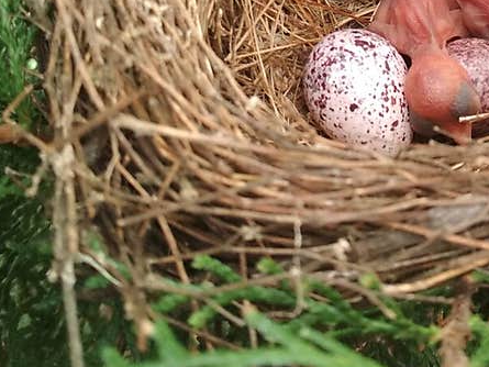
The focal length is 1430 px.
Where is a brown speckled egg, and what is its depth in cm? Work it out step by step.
Pixel: (359, 90)
Edge pixels: (329, 34), (393, 156)
Span in the image = √((393 - 329)² + (156 - 34)²) = 138 px
Actual span ≈ 2.4 cm
Distance = focal length · actual span / span in the image = 1430 · 2.4 / 138 = 24.9 cm
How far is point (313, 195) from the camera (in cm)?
20.0
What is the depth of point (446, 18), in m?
0.272
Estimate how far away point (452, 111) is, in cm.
25.2
